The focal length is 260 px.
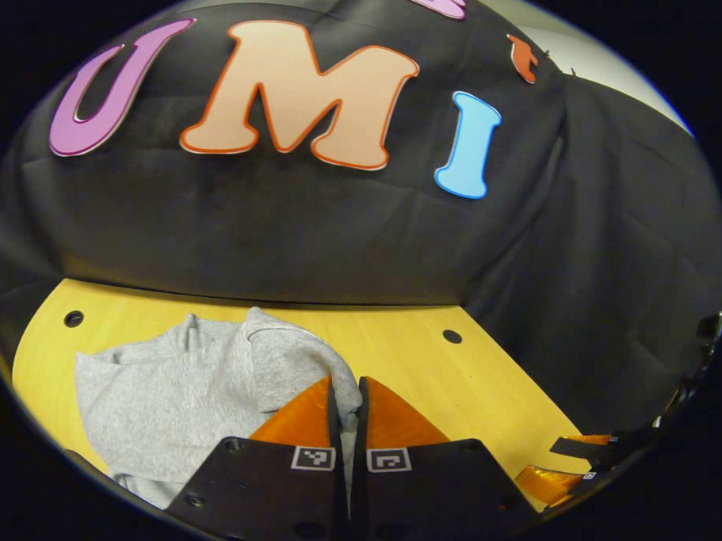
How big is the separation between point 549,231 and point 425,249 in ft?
1.17

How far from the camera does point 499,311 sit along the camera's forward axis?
0.67 metres

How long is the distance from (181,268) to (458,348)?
0.58 metres

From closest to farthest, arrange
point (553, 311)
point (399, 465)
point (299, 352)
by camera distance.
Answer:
point (399, 465) < point (299, 352) < point (553, 311)

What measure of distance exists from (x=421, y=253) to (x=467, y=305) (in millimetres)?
292

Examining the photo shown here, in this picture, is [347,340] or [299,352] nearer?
[299,352]

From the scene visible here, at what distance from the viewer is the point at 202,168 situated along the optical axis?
29.1cm

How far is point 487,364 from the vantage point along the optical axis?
18.29 inches

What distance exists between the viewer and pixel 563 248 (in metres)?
0.48

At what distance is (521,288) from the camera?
62.7 cm

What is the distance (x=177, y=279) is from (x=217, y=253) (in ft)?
0.35

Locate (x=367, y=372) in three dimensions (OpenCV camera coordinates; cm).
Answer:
(1.1, 19.0, 38.5)

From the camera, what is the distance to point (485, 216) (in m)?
0.47

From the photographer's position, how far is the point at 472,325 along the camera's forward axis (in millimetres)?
597

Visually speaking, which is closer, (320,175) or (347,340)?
(320,175)

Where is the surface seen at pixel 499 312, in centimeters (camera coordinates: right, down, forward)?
(41.6, 14.1, 67.1)

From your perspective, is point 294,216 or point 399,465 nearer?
point 399,465

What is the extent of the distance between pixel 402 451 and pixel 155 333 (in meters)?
0.44

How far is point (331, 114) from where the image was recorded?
1.037ft

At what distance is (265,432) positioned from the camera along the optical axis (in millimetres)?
75

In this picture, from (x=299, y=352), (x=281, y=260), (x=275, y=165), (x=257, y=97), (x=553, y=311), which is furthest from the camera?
(x=553, y=311)

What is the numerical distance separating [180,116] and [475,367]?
0.72m

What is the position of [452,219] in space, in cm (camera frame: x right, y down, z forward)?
(17.4, -11.1, 45.3)
